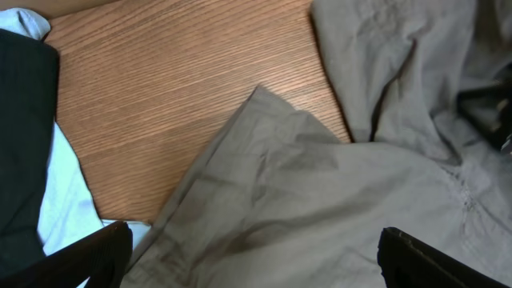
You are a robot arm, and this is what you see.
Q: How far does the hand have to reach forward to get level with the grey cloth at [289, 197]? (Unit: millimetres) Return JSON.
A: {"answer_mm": 176}
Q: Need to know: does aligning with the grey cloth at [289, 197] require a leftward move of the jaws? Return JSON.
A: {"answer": false}
